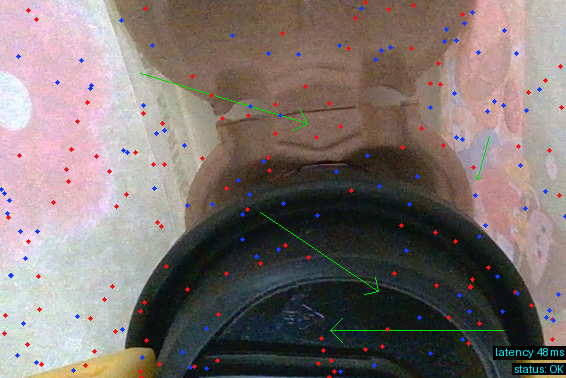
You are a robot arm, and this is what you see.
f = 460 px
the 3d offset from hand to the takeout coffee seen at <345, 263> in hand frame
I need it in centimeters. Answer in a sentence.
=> Move the gripper 0.2 cm to the right, 2.9 cm up and 0.4 cm back.
